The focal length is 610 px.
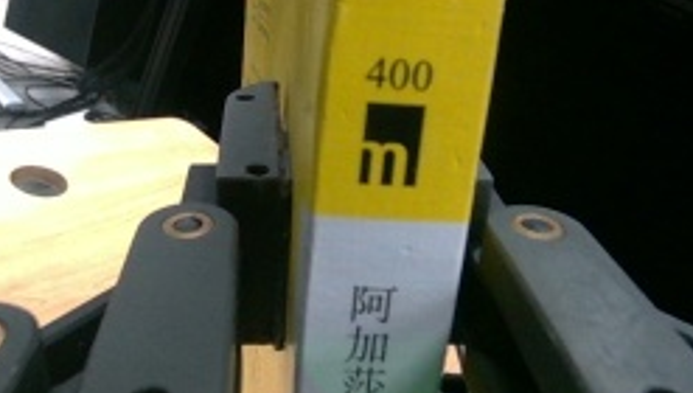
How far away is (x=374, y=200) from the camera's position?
74 millimetres

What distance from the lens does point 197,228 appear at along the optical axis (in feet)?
0.260

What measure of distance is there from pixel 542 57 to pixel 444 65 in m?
1.270

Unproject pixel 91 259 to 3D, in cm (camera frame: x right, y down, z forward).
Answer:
(-19.8, 4.9, 46.1)

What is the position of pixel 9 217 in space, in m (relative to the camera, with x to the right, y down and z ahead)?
(-0.264, 0.017, 0.457)

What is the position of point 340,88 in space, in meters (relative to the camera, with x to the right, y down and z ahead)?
(-0.001, -0.012, 0.069)

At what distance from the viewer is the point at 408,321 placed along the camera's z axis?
8.0 centimetres

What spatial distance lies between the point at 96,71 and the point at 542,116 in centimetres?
138.0

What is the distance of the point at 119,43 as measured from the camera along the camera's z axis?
72.95 inches

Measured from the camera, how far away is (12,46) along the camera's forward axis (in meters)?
1.999

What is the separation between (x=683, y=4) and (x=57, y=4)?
1.714m

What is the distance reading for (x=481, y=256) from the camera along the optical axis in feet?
0.272

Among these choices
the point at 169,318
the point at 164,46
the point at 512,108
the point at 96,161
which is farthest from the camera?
the point at 164,46

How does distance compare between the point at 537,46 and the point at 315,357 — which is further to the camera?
the point at 537,46

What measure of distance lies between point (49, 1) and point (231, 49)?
714 millimetres

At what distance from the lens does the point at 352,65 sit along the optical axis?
0.068 meters

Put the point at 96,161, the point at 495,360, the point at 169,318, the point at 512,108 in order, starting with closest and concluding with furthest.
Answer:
the point at 169,318, the point at 495,360, the point at 96,161, the point at 512,108

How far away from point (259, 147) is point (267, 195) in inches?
0.42

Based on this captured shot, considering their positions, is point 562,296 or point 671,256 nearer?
point 562,296

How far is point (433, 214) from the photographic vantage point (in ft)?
0.246

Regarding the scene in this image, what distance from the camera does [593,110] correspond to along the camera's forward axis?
1.231m

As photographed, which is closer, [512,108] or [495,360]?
[495,360]
